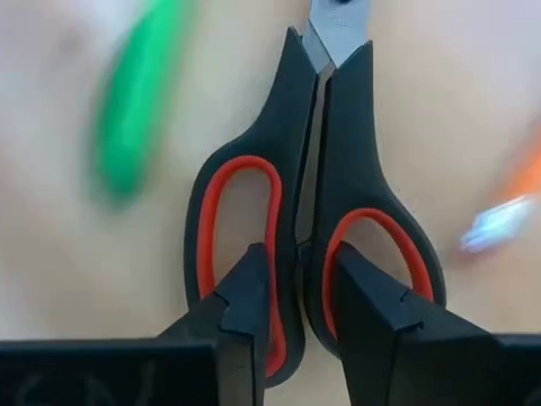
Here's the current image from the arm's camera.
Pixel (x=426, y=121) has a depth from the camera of 11.5 cm.
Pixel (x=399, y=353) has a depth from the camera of 6.1 cm.
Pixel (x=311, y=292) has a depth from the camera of 10.0 cm.
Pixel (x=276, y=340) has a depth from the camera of 10.2 cm.
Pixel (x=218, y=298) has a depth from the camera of 7.2 cm.
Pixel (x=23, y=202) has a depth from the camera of 11.9 cm.
